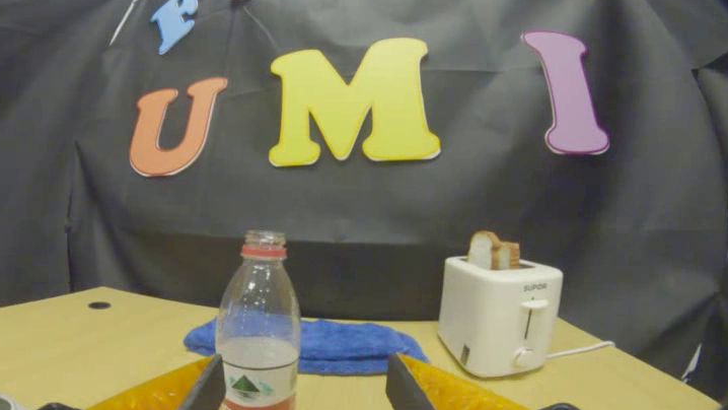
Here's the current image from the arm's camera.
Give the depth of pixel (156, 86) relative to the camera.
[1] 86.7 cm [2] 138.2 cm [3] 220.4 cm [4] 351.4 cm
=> [1] 86.7 cm
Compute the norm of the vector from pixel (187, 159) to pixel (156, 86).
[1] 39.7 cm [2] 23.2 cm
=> [1] 39.7 cm
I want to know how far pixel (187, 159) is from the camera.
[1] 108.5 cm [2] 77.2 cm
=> [2] 77.2 cm
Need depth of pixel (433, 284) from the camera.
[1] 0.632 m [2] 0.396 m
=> [1] 0.632 m
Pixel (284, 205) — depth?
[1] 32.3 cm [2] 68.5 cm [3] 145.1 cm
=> [2] 68.5 cm
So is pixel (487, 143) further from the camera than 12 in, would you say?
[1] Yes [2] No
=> [1] Yes
